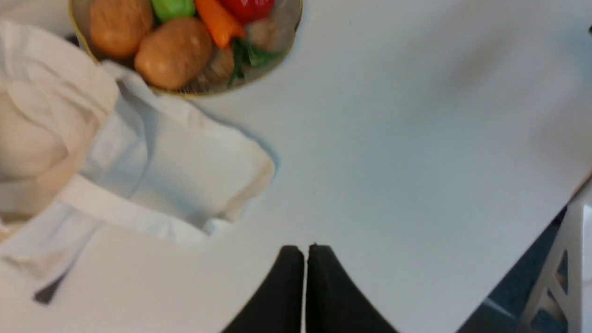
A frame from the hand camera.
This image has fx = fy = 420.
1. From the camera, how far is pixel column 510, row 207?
0.485m
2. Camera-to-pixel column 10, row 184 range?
0.406m
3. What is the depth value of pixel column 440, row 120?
0.510m
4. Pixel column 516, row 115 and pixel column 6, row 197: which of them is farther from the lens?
Pixel column 516, row 115
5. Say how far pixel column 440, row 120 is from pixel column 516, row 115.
0.102m
